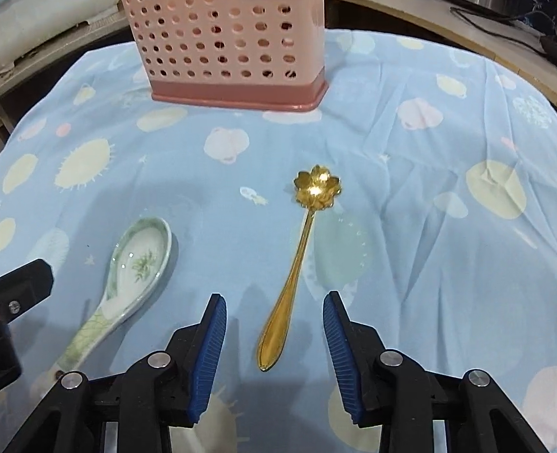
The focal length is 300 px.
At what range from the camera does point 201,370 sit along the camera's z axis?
0.262 ft

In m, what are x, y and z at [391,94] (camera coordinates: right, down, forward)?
(0.104, -0.122, 0.247)

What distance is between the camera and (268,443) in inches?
4.15

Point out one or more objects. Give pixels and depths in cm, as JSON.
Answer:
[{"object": "gold flower-bowl spoon", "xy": [298, 256], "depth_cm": 16.1}, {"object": "pink perforated utensil caddy", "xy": [225, 32], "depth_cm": 20.0}, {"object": "white ceramic soup spoon", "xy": [133, 271], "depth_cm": 15.7}]

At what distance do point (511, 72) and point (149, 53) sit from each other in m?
0.434

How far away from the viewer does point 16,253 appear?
0.175 m

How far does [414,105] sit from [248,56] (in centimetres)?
14.9

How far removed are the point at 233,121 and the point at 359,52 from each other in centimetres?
17.5

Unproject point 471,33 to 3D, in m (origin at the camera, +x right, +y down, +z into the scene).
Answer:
(0.328, -0.328, 0.355)

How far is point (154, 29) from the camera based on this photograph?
0.214 meters

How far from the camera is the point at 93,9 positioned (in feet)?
1.410

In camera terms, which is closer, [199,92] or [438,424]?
[438,424]

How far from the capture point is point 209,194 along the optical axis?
192 millimetres

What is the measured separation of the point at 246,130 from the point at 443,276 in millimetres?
175

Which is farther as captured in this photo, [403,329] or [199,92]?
[199,92]

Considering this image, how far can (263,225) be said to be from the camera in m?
0.175

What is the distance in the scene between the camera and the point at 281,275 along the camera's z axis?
0.509 feet

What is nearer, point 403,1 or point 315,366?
point 315,366
